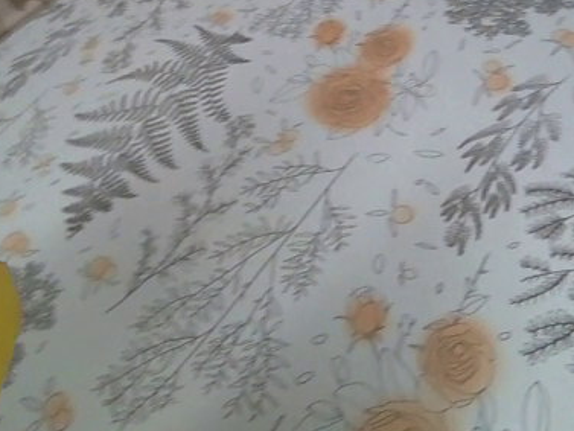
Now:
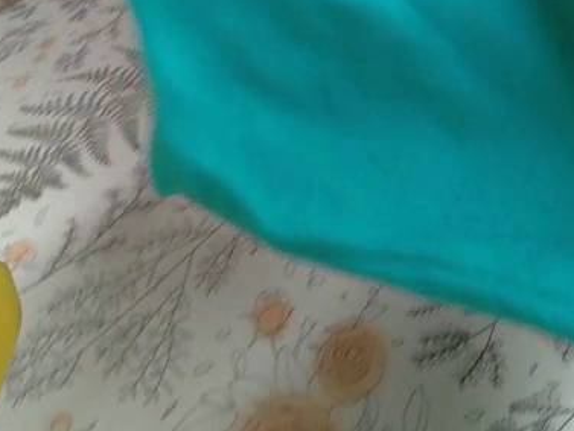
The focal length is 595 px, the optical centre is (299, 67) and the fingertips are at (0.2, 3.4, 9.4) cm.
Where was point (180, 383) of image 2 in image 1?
[283, 394]
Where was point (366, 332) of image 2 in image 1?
[469, 326]
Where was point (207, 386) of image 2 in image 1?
[312, 395]
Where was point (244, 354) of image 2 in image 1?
[344, 359]
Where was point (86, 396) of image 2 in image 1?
[190, 414]
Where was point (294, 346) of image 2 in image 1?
[396, 347]
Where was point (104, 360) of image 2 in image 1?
[202, 375]
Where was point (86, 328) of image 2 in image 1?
[179, 343]
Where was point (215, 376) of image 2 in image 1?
[318, 385]
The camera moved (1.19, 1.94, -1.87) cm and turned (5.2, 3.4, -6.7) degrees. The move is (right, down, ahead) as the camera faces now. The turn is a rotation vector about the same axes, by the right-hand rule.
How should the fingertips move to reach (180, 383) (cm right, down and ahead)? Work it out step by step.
In image 1: (283, 394)
Lens distortion: small
With the camera's turn undone = (283, 394) rotated by (-5.2, -3.4, 6.7) degrees = (202, 464)
Parallax in y = 464 - 383 = 81 px
Pixels from centre = 464 - 67 = 397 px
Depth = (focal length * move down - pixels from centre * move ahead) / parallax = (595 * 1.94 - 397 * (-1.87)) / 81 = (1154.3 - (-742.39)) / 81 = 1896.69 / 81 = 23.4 cm
Right of the camera = (x - centre x) * depth / focal length = (180 - 299) * 23.4 / 595 = -4.7 cm
Down from the camera = (y - centre y) * depth / focal length = (383 - 67) * 23.4 / 595 = 12.4 cm
Offset = (right, down, depth) - fingertips = (-4.7, 12.4, 23.4) - (0.2, 3.4, 9.4) = (-4.9, 9.0, 14.0) cm
Between the fingers? no
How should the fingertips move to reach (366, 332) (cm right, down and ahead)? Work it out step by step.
In image 1: (469, 326)
Lens distortion: small
With the camera's turn undone = (469, 326) rotated by (-5.2, -3.4, 6.7) degrees = (403, 406)
Parallax in y = 406 - 332 = 74 px
Pixels from centre = 406 - 67 = 339 px
Depth = (focal length * move down - pixels from centre * move ahead) / parallax = (595 * 1.94 - 339 * (-1.87)) / 74 = (1154.3 - (-633.93)) / 74 = 1788.23 / 74 = 24.2 cm
Right of the camera = (x - centre x) * depth / focal length = (366 - 299) * 24.2 / 595 = 2.7 cm
Down from the camera = (y - centre y) * depth / focal length = (332 - 67) * 24.2 / 595 = 10.8 cm
Offset = (right, down, depth) - fingertips = (2.7, 10.8, 24.2) - (0.2, 3.4, 9.4) = (2.5, 7.4, 14.8) cm
Between the fingers? no
